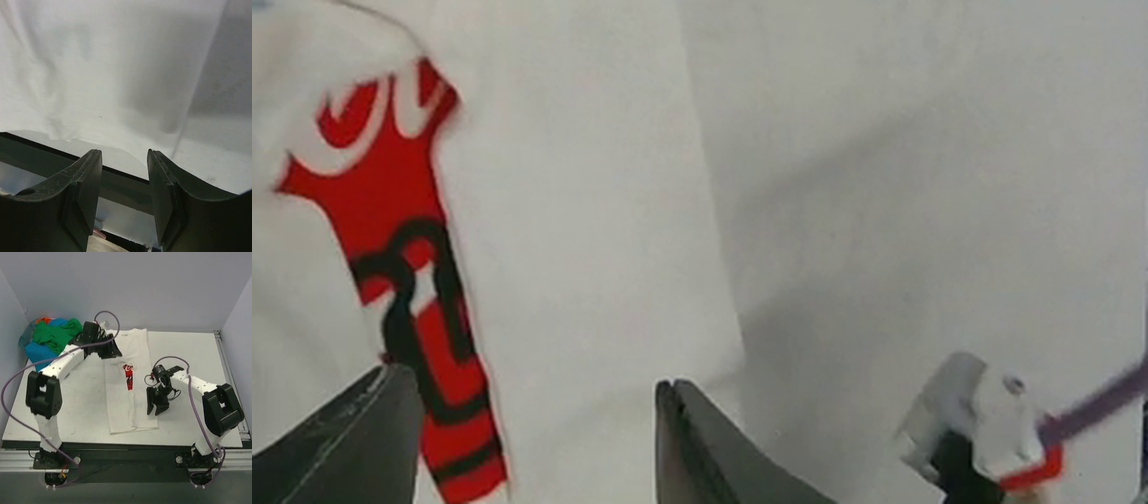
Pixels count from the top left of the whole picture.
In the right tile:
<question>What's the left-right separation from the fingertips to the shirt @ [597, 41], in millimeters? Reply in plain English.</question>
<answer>13 mm right or so.</answer>
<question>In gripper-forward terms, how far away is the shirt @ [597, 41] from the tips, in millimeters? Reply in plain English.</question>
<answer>I'd say 195 mm.</answer>
